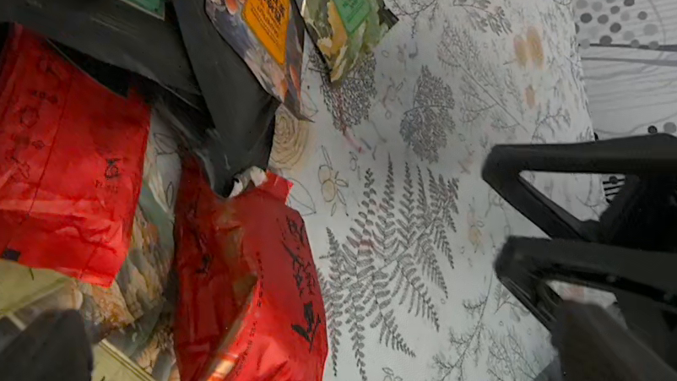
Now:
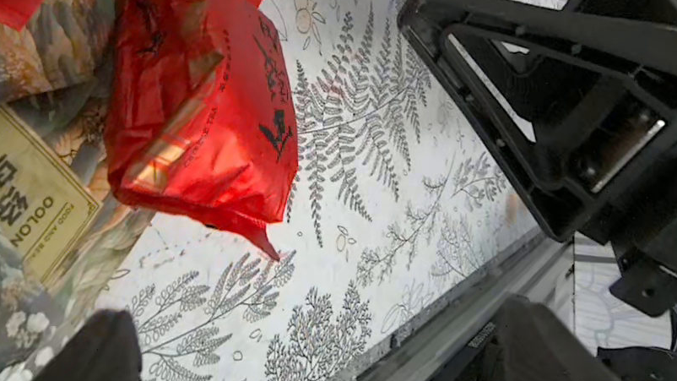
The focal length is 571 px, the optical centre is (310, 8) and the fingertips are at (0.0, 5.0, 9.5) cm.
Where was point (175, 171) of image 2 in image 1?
[229, 380]
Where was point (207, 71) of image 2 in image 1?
[246, 291]
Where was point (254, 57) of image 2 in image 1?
[283, 262]
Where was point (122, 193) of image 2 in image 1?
out of view
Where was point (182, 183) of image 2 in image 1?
out of view
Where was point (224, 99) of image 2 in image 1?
[262, 312]
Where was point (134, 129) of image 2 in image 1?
[196, 344]
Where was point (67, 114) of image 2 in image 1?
[145, 332]
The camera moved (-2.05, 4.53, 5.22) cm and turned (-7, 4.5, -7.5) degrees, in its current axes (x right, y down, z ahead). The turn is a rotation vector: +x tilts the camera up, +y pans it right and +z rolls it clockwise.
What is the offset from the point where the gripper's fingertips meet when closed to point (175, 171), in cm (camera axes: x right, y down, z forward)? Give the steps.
Same point in image 1: (229, 380)
Lens distortion: small, but non-square pixels can throw off triangulation
Depth by eye ≈ 14.0 cm
Right of the camera ≈ -3.3 cm
Down from the camera ≈ 3.7 cm
Offset = (right, down, depth) − fingertips = (-3.3, 3.7, 14.0) − (0.0, 5.0, 9.5) = (-3.3, -1.3, 4.5) cm
Between the fingers? no
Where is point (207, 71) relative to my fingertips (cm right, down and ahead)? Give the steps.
Same point in image 1: (246, 291)
Lens distortion: small, but non-square pixels can throw off triangulation
Depth by eye ≈ 14.9 cm
Right of the camera = (x − centre x) × depth / focal length = (207 − 310) × 14.9 / 571 = -2.7 cm
Down from the camera = (y − centre y) × depth / focal length = (71 − 8) × 14.9 / 571 = 1.6 cm
Offset = (right, down, depth) − fingertips = (-2.7, 1.6, 14.9) − (0.0, 5.0, 9.5) = (-2.7, -3.4, 5.4) cm
Between the fingers? no
